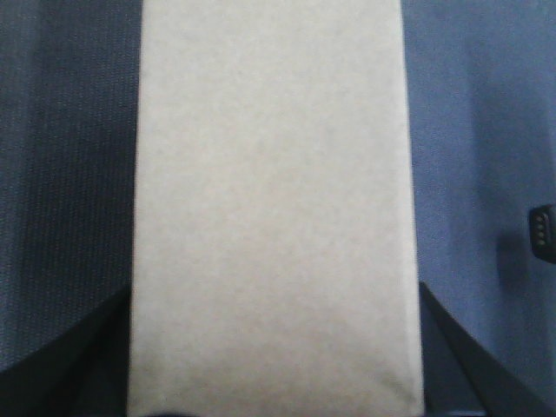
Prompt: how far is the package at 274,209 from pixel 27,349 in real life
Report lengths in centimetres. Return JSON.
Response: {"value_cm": 16.9}

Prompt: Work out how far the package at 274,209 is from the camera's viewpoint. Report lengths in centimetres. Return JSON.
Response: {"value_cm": 7.9}

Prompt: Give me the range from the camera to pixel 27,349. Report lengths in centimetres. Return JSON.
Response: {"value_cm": 19.2}

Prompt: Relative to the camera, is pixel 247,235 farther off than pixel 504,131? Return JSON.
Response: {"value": false}

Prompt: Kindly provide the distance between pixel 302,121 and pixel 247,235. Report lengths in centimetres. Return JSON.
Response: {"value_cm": 2.4}

